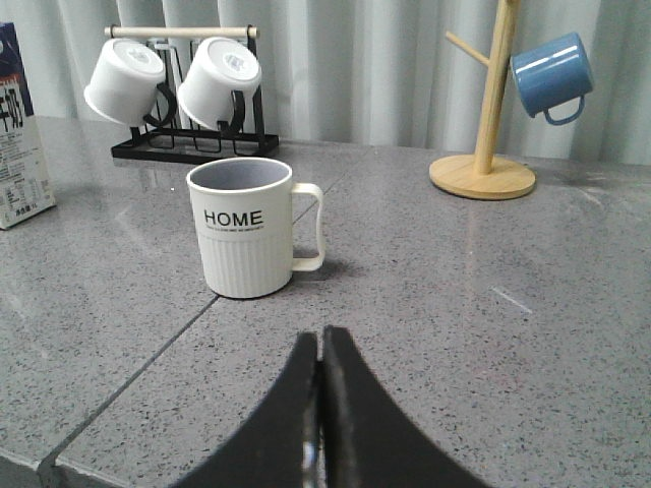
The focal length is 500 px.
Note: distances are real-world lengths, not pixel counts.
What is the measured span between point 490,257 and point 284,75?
1.625ft

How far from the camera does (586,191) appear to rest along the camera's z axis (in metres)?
0.60

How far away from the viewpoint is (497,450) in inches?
10.69

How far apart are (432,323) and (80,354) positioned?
25.2 cm

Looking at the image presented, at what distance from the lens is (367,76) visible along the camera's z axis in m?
0.77

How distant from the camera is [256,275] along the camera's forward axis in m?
0.40

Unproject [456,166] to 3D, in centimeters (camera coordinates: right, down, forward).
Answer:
(17.3, -8.5, 64.8)

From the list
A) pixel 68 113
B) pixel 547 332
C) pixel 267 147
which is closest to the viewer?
pixel 547 332

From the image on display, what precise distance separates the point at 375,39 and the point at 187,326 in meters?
0.53

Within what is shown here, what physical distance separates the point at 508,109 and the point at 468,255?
1.181 feet

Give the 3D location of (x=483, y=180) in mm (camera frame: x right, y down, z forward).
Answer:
(194, -62, 604)

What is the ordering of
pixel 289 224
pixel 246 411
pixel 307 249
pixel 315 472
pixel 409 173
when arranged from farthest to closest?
1. pixel 409 173
2. pixel 307 249
3. pixel 289 224
4. pixel 246 411
5. pixel 315 472

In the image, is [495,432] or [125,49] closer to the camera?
[495,432]

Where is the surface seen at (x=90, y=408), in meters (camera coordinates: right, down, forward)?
(-0.141, 0.107, 0.306)

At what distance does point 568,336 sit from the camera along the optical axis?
35.6 centimetres

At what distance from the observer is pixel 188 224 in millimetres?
544

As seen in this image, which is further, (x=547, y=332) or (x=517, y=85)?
(x=517, y=85)

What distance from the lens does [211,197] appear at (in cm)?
36.8

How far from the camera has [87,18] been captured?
35.15 inches

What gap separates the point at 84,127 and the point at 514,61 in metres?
0.76

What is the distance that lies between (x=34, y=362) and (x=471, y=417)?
0.950 feet

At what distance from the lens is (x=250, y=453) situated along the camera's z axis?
2.64 inches

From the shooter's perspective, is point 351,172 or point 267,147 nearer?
point 351,172
